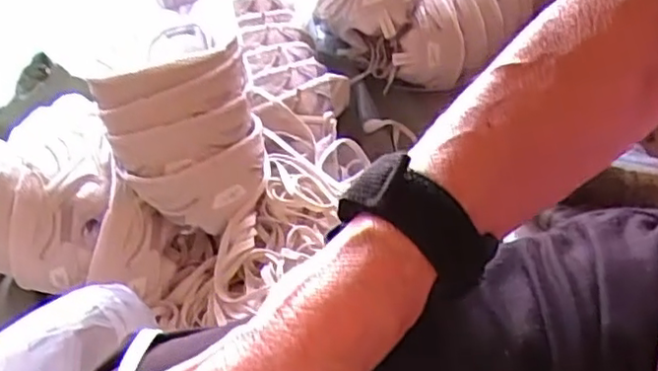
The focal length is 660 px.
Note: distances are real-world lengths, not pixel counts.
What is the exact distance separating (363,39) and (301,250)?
1.200 feet

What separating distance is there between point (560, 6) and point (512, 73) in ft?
0.115

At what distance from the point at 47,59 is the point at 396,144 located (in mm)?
483

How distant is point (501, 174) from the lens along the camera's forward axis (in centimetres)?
24.1

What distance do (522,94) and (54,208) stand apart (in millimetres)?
534

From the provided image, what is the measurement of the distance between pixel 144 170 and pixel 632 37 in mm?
494

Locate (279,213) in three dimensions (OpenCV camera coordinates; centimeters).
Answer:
(-5.1, 2.9, 67.4)

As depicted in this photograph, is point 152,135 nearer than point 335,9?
Yes

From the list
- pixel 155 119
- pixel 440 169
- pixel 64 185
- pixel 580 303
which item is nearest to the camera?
pixel 440 169

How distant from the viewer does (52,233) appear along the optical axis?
652mm

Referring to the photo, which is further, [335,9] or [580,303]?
[335,9]

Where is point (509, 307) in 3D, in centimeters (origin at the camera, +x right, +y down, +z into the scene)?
(8.3, 5.6, 30.3)

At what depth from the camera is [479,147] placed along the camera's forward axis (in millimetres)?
233

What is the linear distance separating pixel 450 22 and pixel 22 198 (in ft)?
1.827

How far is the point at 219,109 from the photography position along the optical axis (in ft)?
2.002

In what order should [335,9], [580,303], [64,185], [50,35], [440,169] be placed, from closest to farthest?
1. [440,169]
2. [580,303]
3. [64,185]
4. [335,9]
5. [50,35]

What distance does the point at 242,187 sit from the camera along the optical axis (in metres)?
0.655

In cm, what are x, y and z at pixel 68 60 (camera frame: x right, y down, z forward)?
(-35.4, -16.9, 89.9)

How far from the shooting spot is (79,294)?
583 mm

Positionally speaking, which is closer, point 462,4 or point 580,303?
point 580,303

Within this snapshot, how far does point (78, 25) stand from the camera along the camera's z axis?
87.8 cm

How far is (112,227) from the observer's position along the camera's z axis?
2.132 ft

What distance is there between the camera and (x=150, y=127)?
60.2cm
